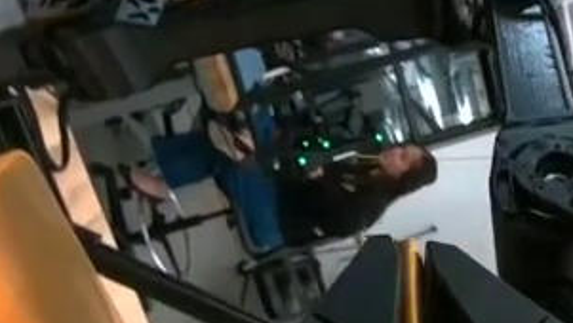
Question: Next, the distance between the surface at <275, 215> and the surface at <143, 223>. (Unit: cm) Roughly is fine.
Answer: It comes to 63 cm.

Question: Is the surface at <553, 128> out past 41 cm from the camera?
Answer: No.

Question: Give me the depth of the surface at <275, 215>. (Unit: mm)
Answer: Somewhere near 2489 mm.

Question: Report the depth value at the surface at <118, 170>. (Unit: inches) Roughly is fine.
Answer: Depth: 107 in.

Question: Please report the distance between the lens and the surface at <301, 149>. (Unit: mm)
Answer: 2378 mm.

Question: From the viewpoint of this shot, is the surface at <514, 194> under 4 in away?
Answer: No.

